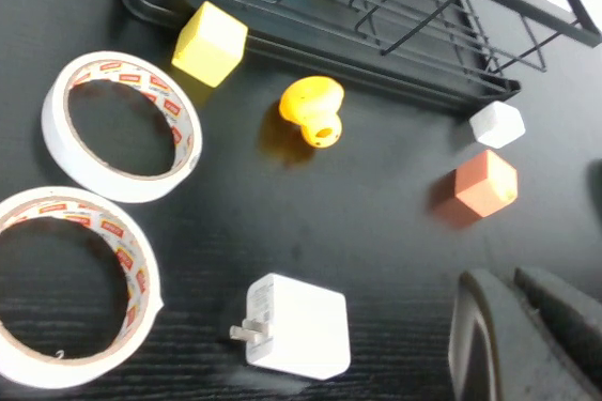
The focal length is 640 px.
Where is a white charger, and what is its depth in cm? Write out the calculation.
Location: (297, 326)
Edge pixels: (246, 314), (349, 342)
Apparent size = √((349 − 246)² + (342 − 314)²) = 107 px
True size ≈ 6.2 cm
Depth = focal length × true size / apparent size = 640 × 6.2 / 107 = 37.1 cm
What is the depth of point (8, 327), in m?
0.303
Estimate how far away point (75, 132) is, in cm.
36.0
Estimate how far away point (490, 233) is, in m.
0.587
